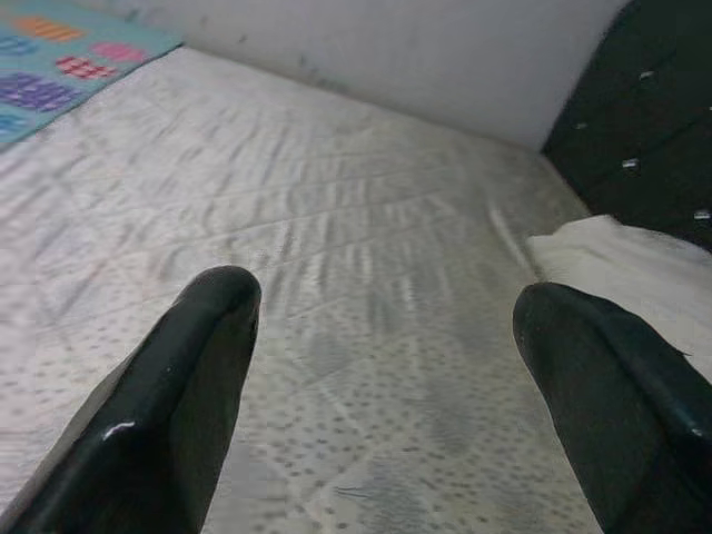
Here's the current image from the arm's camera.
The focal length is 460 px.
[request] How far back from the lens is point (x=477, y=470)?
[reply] 50.2 cm
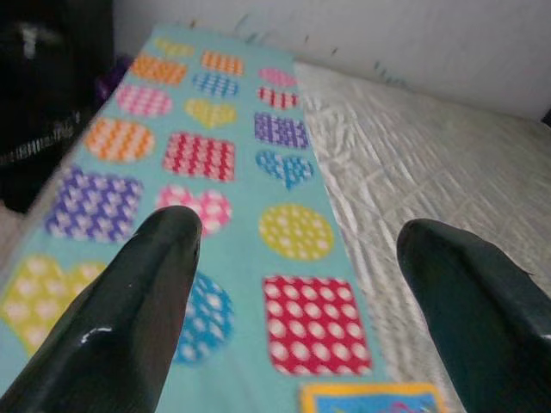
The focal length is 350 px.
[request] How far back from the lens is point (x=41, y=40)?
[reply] 90.2 cm
